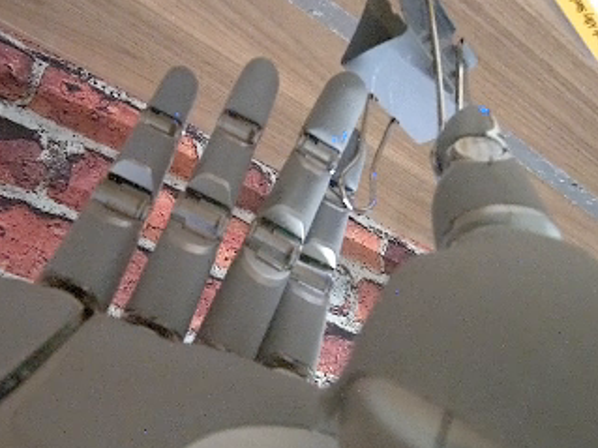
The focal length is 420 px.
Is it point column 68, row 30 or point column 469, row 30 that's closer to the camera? point column 469, row 30
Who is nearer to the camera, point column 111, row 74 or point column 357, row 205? point column 111, row 74
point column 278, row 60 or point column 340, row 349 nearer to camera point column 278, row 60
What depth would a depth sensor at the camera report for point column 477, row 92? 272 mm
